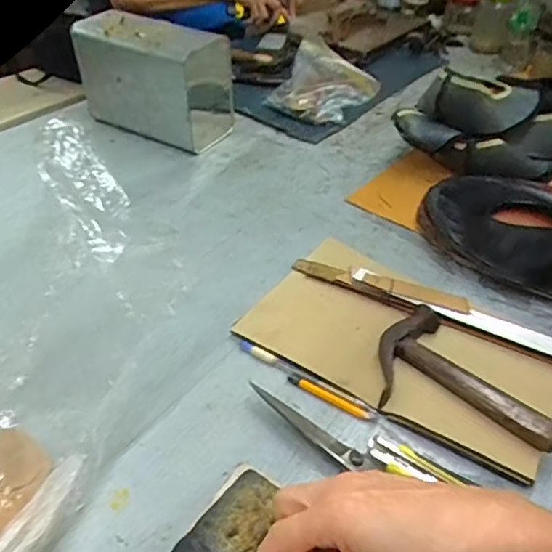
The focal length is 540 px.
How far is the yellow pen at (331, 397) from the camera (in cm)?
50.1
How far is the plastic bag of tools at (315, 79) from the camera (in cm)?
96.2
